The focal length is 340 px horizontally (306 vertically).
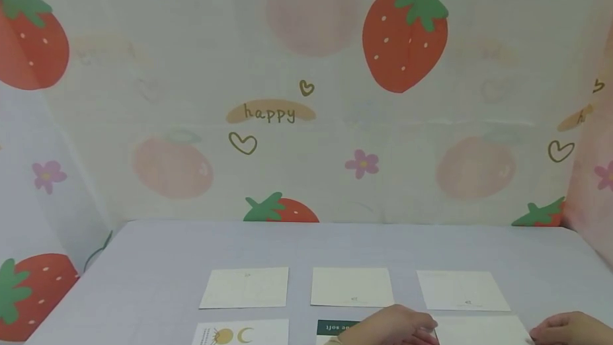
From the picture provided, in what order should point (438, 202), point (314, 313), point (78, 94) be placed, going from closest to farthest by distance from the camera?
point (314, 313)
point (78, 94)
point (438, 202)

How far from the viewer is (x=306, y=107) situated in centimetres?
62.1

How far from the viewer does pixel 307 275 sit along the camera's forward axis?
2.080 ft

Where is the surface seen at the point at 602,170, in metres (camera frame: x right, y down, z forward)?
(0.609, -0.004, 0.654)

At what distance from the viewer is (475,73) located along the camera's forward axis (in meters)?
0.57

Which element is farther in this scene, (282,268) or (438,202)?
(438,202)

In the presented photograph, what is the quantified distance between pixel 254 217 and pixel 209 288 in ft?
0.66

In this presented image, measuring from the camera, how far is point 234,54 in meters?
0.58

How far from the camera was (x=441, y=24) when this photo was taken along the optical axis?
1.756 feet

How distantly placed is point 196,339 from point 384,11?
2.072 feet

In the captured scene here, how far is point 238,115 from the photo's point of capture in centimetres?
64.0

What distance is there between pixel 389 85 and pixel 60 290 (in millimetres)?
740

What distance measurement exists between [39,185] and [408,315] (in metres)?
0.71

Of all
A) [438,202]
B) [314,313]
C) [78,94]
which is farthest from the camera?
[438,202]

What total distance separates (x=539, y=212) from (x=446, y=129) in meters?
0.32

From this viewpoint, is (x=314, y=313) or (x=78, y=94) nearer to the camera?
(x=314, y=313)

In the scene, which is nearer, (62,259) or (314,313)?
(314,313)

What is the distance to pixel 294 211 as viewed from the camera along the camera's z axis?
29.98 inches

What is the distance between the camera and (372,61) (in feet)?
1.89

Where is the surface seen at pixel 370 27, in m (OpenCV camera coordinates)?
(0.103, -0.259, 0.547)

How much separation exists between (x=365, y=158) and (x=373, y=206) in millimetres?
135

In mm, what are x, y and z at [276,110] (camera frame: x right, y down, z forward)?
(-53, -125, 629)

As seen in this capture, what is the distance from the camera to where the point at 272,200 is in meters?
0.75
